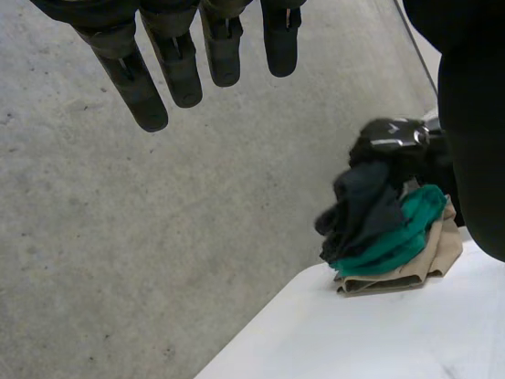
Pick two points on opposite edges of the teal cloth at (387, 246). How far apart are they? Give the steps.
True size ≈ 21.7 cm
Opposite edges: (356, 275), (444, 195)
Size in pixels = √((444 − 356)² + (275 − 195)²) = 119 px
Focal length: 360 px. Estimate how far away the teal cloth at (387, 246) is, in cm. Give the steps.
Distance from the camera = focal length × true size ÷ size in pixels = 360 × 21.7 ÷ 119 = 65.6 cm
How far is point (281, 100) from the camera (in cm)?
117.9
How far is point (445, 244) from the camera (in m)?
0.642
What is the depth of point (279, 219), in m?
1.011
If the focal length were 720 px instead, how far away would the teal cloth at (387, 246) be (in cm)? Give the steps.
Distance from the camera = focal length × true size ÷ size in pixels = 720 × 21.7 ÷ 119 = 131.3 cm
